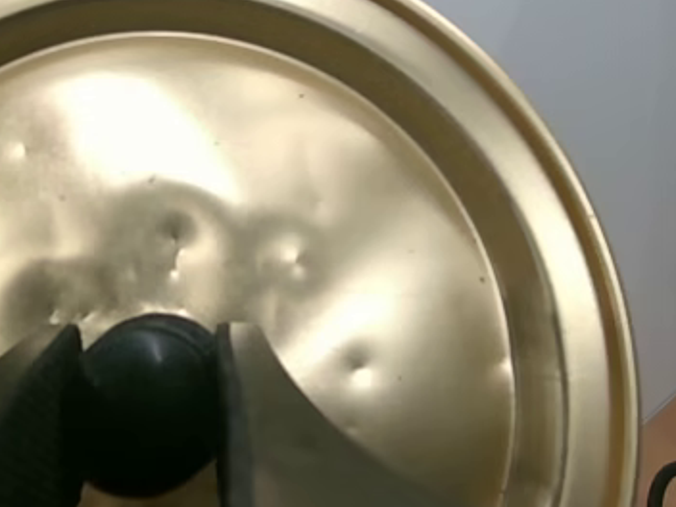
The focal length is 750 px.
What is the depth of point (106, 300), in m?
0.140
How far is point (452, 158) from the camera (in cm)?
14.3
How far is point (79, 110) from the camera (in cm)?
14.6
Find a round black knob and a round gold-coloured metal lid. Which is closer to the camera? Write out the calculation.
Round black knob: pixel (150, 406), depth ≈ 11.4 cm
Round gold-coloured metal lid: pixel (91, 127), depth ≈ 14.5 cm
Depths: 11.4 < 14.5
Closer to the camera: round black knob
